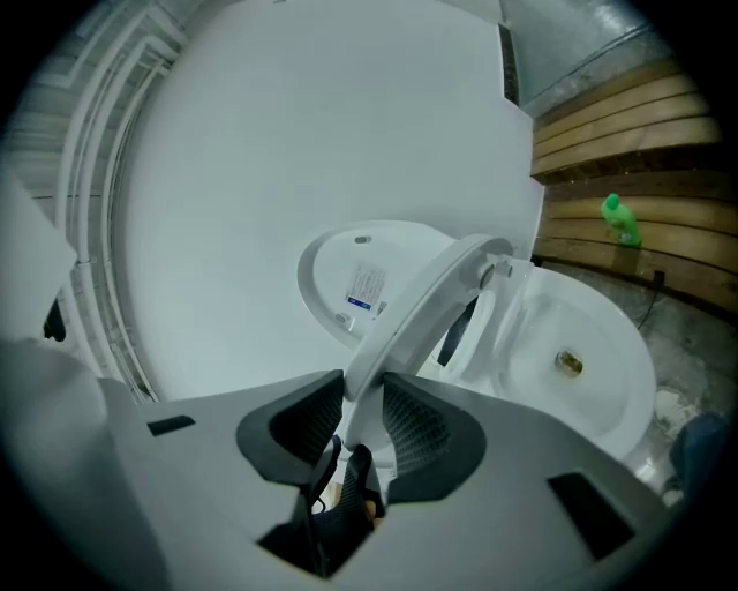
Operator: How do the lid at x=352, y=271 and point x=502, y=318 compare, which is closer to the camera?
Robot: point x=502, y=318
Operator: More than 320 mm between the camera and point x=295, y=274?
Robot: Yes.
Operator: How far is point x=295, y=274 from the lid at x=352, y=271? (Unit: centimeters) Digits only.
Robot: 20.5
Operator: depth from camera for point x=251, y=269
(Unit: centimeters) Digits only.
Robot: 59.3
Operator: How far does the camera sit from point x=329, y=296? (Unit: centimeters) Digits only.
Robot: 57.9
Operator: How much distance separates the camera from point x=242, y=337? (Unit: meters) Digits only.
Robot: 0.660
